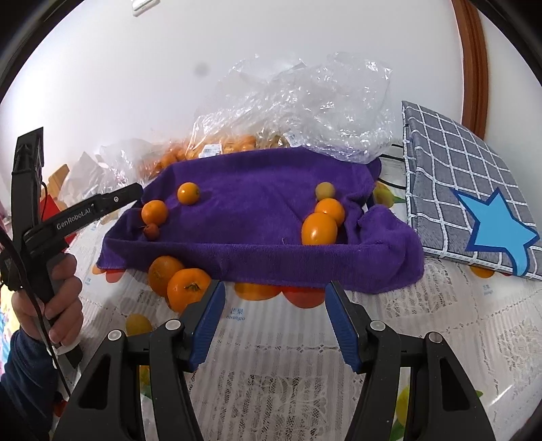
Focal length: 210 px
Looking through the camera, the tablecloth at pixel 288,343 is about 0.140 metres away.
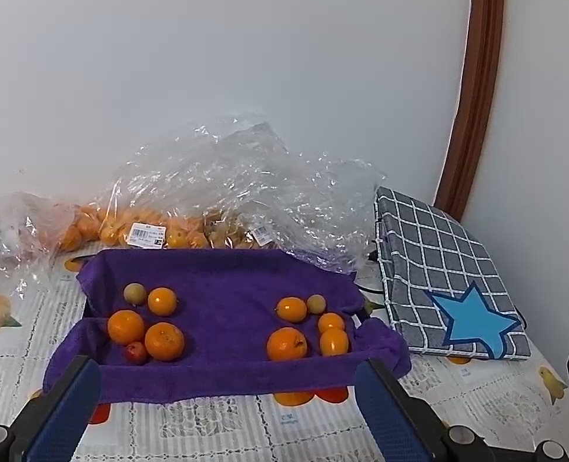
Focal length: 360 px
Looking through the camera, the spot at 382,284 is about 0.516 metres away.
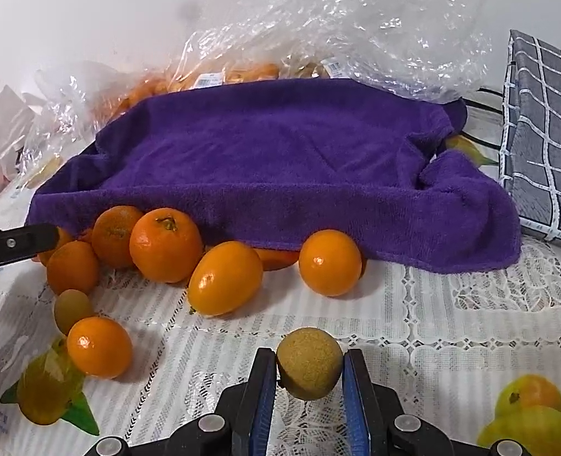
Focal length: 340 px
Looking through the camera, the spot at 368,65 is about 0.322 metres away.
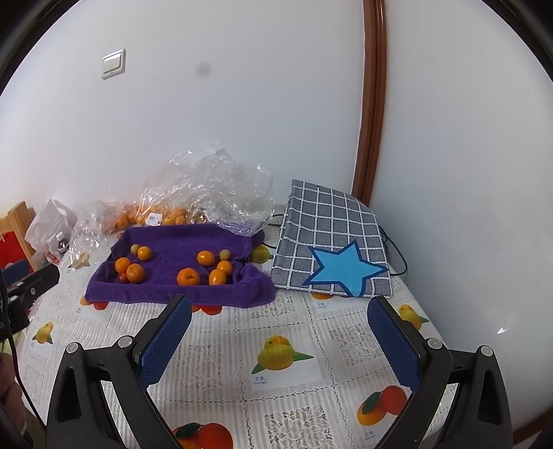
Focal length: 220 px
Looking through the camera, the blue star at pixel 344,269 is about 0.401 metres away.
